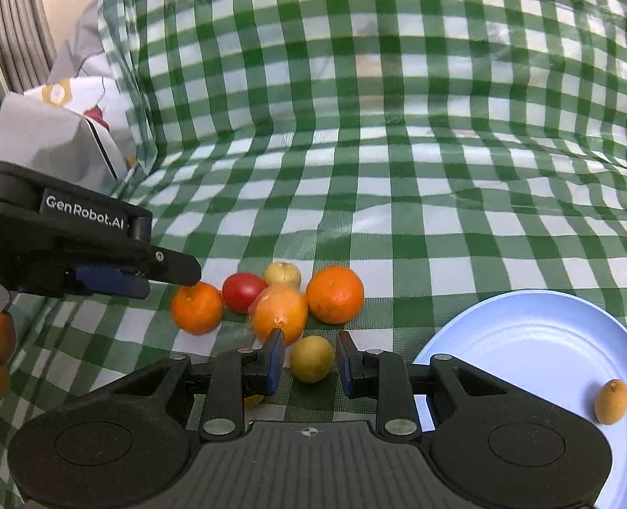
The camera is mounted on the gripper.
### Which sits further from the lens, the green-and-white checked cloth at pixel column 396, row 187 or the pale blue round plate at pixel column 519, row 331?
green-and-white checked cloth

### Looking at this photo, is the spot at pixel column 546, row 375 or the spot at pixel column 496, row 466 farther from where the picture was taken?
spot at pixel column 546, row 375

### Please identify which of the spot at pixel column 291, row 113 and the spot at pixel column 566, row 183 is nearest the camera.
spot at pixel column 566, row 183

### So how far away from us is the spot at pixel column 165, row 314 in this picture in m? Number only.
0.219

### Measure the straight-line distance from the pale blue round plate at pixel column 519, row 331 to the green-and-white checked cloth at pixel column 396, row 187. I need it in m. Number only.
0.180

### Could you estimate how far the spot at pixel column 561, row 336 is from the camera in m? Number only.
0.148

